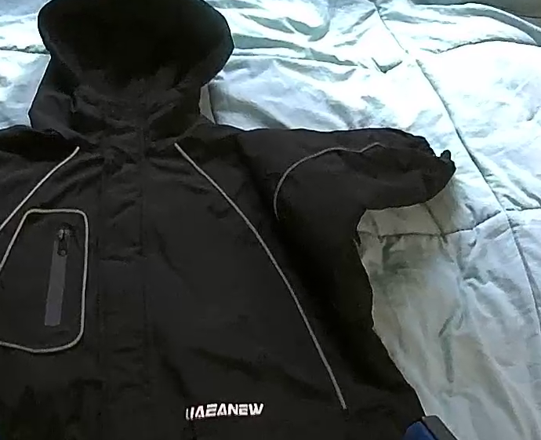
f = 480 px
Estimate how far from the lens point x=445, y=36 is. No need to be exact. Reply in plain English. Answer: I'd say 77 cm.
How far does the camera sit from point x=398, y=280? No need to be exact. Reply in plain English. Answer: It's roughly 53 cm from the lens.
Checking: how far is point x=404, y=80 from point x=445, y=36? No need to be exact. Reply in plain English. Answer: Close to 14 cm.
